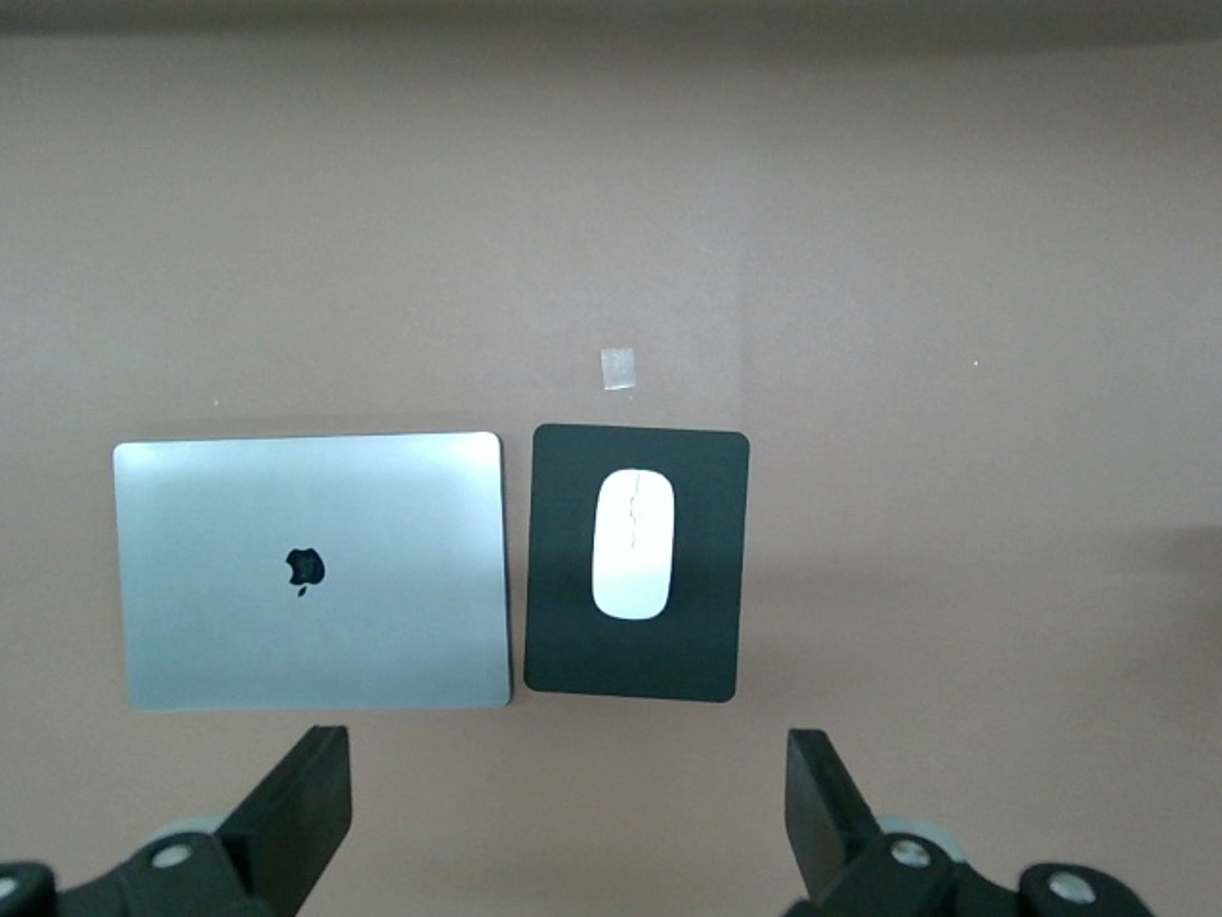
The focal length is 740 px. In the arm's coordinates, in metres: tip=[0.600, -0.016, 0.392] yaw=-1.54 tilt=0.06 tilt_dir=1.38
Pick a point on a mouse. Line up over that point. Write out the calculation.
Mouse: pixel (634, 520)
Going straight down, the gripper lands at: (635, 509)
Gap right in the image ≈ 0.000 m
Gap up in the image ≈ -0.008 m
Image right, in the arm's axes = (cos(yaw), sin(yaw)) = (cos(-1.54), sin(-1.54)) = (0.031, -1.000)
Image up, in the arm's axes = (-sin(yaw), cos(yaw)) = (1.000, 0.031)
Move = gap right × image right + gap up × image up = 0.000 × (0.031, -1.000) + (-0.008) × (1.000, 0.031) = (-0.008, 0.000) m
New position = tip + move = (0.600, -0.016) + (-0.008, 0.000) = (0.592, -0.016) m
Distance to move = √((-0.008)² + 0.000²) = 0.008 m
Lined up before the move (within 0.02 m)? 0.008 < 0.02, so yes
